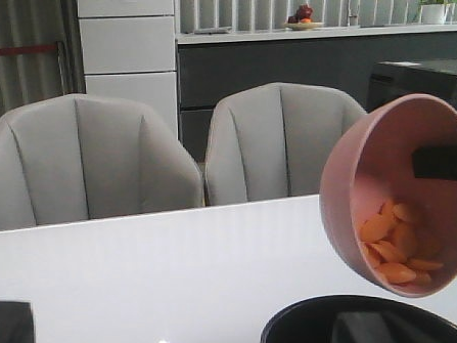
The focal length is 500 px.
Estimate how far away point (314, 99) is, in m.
1.264
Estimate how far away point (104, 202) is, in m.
1.177
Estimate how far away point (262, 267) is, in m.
0.715
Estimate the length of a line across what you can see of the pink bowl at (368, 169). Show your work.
Real size ≈ 13.2 cm
Opposite edges: (383, 106), (421, 295)
Size in pixels = √((421 - 383)² + (295 - 106)²) = 193 px
